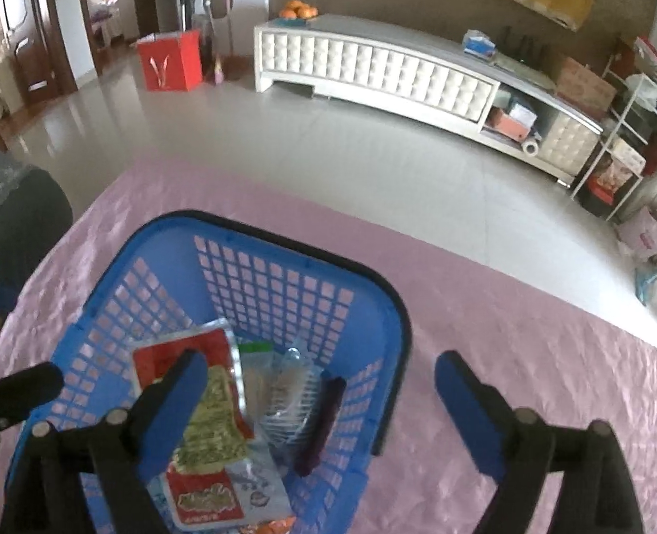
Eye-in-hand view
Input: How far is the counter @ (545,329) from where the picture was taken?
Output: The depth of the counter @ (545,329) is 29.1 cm.
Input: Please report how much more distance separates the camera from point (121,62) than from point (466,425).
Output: The offset in depth of point (121,62) relative to point (466,425) is 185.6 cm.
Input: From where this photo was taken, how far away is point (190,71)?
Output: The distance from the camera to point (190,71) is 134.4 cm.
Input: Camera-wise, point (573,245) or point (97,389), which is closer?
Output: The nearer to the camera, of point (573,245) and point (97,389), is point (97,389).
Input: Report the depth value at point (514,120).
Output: From the lens, point (514,120) is about 108.6 cm away.
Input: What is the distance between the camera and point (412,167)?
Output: Point (412,167) has a depth from the camera of 112.9 cm.
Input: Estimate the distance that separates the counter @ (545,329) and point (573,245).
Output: From the counter @ (545,329) to point (573,245) it is 108.6 cm.
